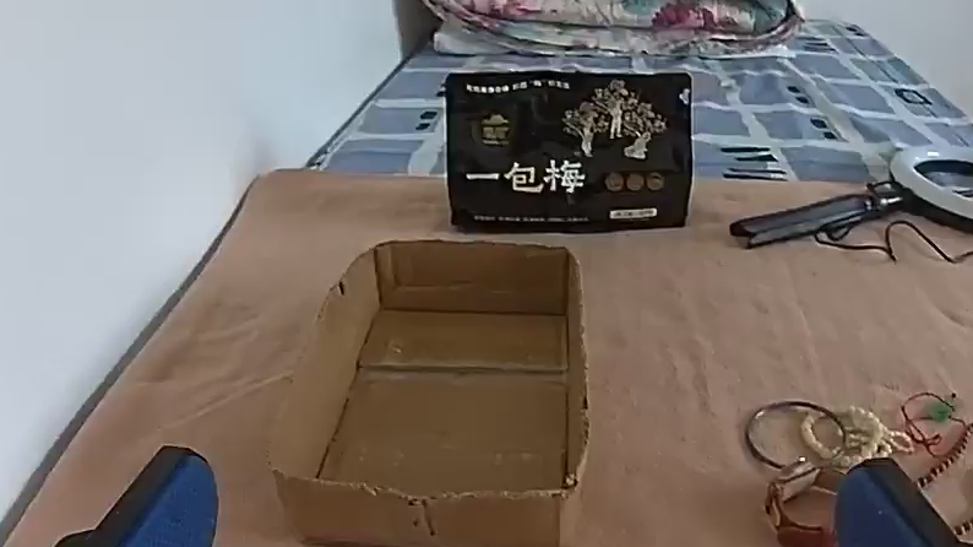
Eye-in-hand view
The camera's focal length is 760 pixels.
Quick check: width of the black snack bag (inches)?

approximately 6 inches

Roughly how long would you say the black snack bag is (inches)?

approximately 9 inches

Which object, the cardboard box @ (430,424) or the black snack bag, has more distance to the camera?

the black snack bag

